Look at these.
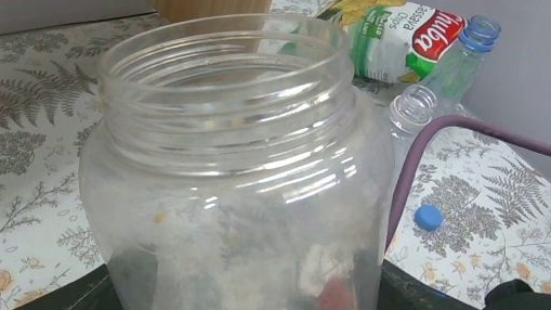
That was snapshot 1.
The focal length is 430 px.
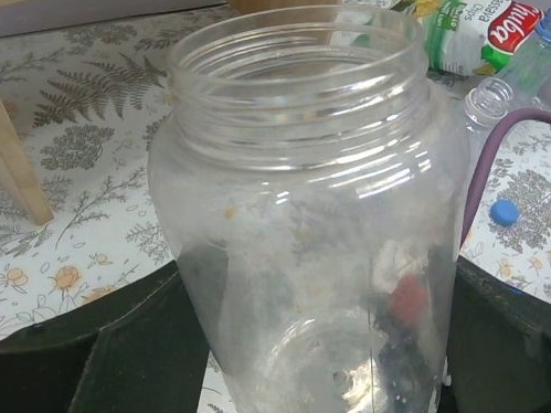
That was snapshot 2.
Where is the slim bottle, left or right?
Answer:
Right
